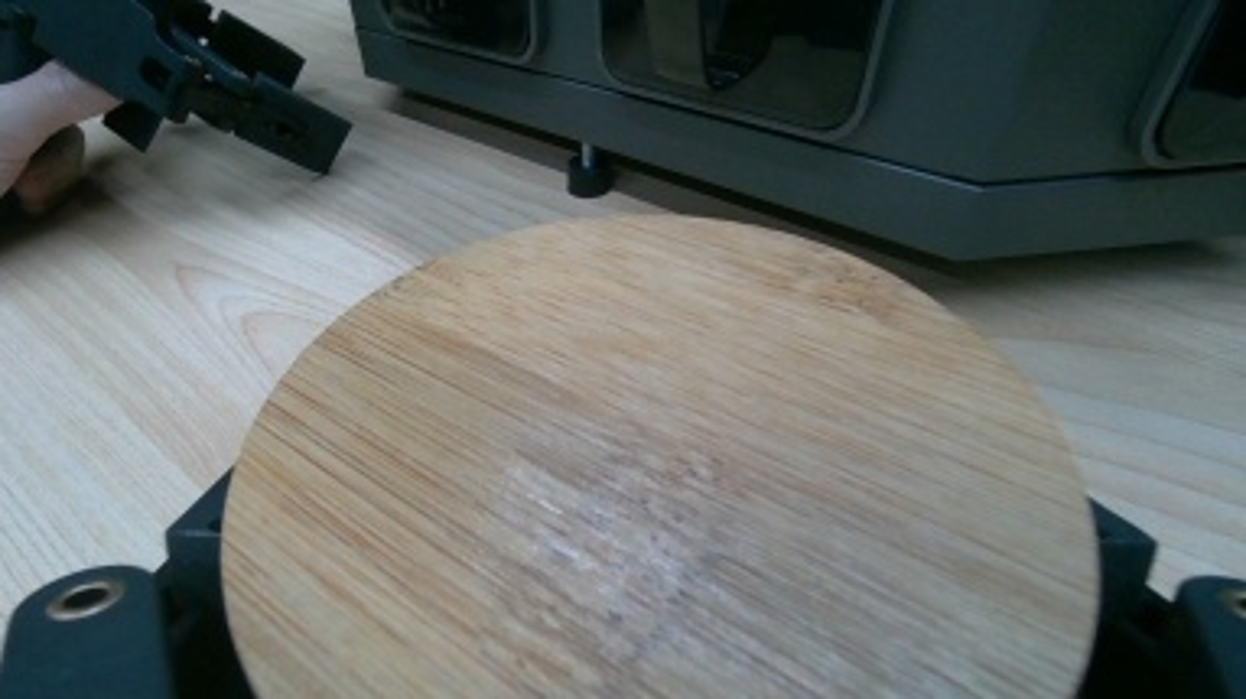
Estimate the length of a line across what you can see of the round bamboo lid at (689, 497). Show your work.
True span ≈ 8.2 cm
Opposite edges: (232, 497), (1084, 497)
Span in the image = 1084 - 232 = 852 px
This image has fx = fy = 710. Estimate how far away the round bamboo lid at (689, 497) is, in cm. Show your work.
Depth = focal length · true span / span in the image = 710 · 8.2 / 852 = 6.8 cm
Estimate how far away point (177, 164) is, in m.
0.303
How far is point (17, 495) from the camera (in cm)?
17.6
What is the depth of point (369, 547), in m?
0.065
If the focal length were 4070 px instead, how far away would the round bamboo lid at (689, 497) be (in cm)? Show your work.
Depth = focal length · true span / span in the image = 4070 · 8.2 / 852 = 39.2 cm
